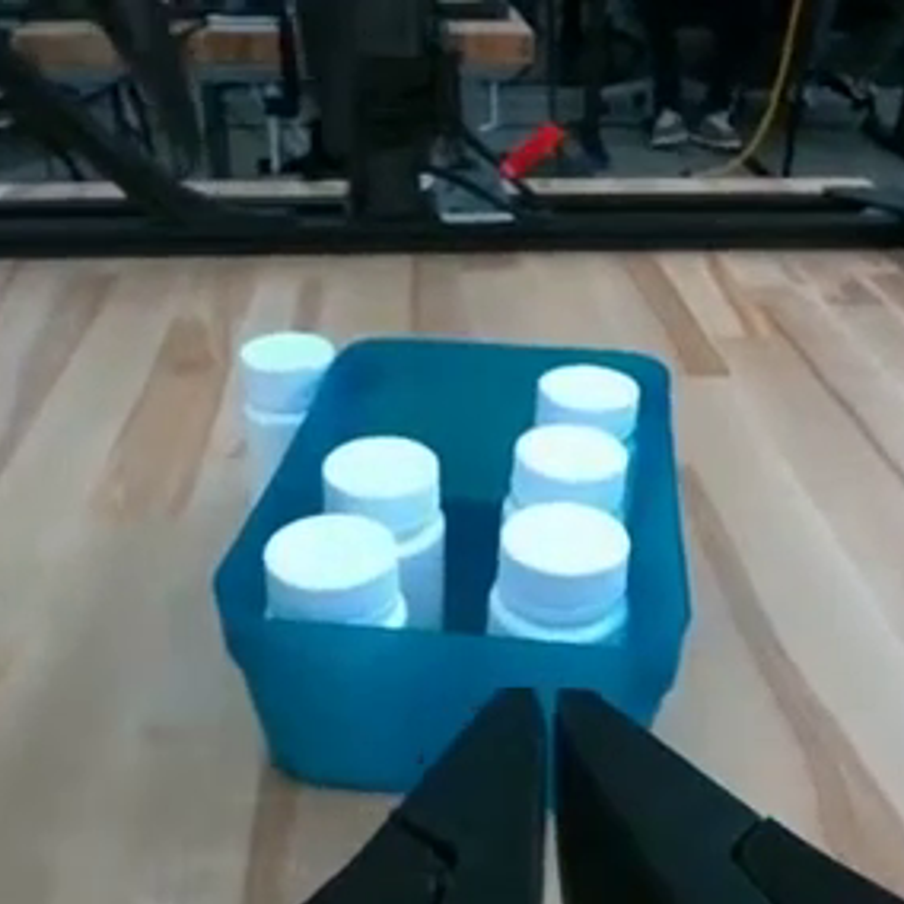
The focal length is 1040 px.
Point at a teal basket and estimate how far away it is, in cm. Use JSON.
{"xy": [364, 695], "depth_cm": 27.4}
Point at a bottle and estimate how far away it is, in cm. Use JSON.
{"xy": [561, 561], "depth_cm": 27.5}
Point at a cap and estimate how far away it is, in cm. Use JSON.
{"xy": [380, 472], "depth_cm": 31.7}
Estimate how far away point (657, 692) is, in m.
0.269
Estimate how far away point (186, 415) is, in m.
0.504
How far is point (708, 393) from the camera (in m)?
0.531
